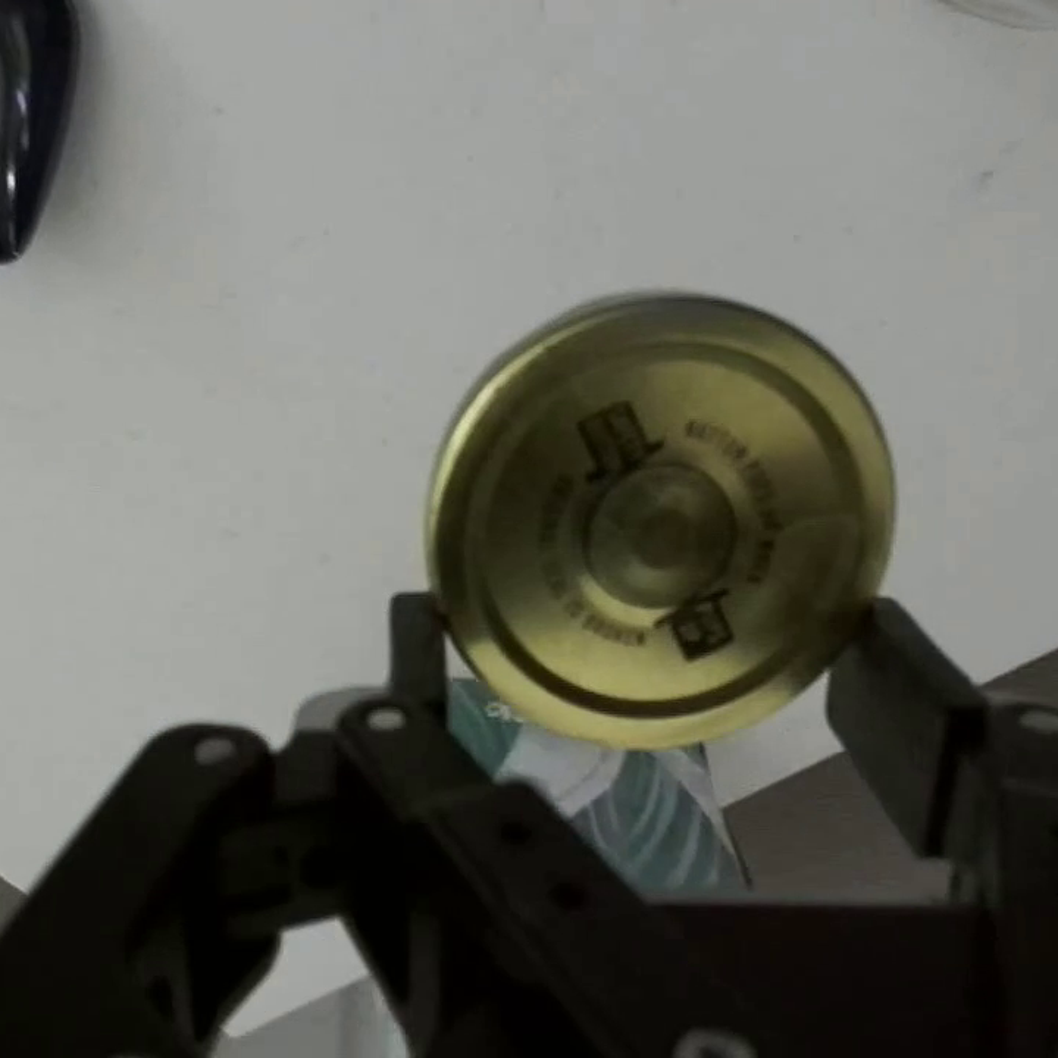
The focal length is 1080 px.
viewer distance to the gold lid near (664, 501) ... 15.2 centimeters.
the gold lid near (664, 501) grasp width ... 6.6 centimeters.
